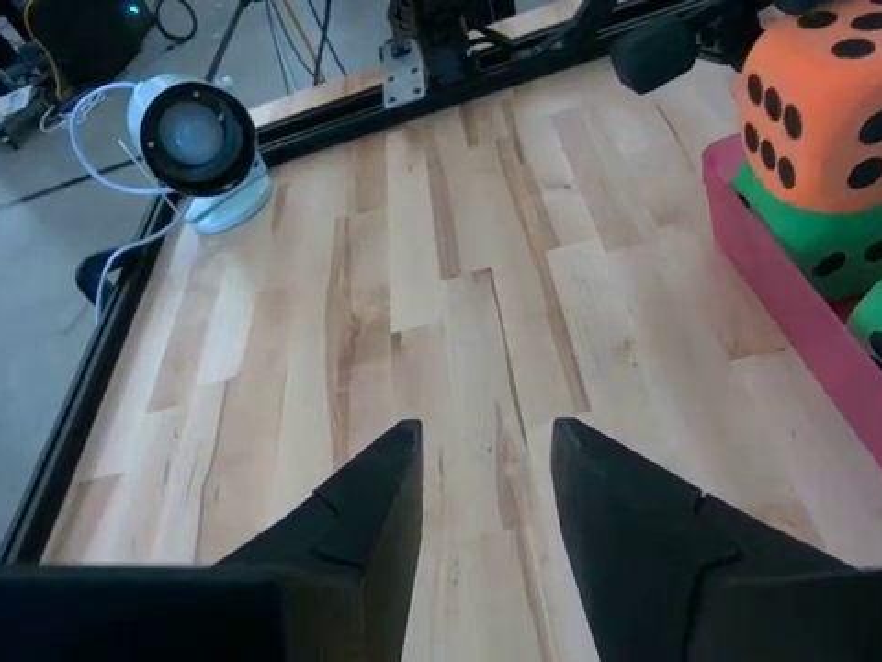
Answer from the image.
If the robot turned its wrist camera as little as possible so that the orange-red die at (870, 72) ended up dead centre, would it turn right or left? right
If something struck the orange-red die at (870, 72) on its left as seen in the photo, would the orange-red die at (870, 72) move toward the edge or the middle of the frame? the edge
